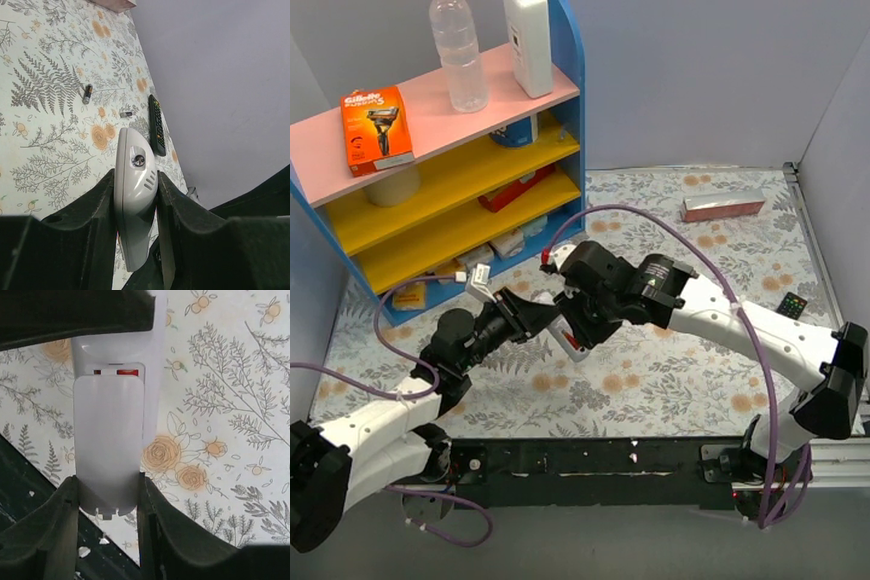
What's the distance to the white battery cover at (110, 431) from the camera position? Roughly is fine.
Approximately 13 cm.

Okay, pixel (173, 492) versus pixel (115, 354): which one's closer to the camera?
Pretty sure it's pixel (115, 354).

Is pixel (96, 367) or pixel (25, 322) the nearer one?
Should be pixel (25, 322).

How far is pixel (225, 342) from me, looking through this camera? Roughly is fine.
The depth is 31 cm.

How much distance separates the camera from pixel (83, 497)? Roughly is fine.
The camera is 15 cm from pixel (83, 497).

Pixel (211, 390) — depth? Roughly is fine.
Maybe 32 cm.

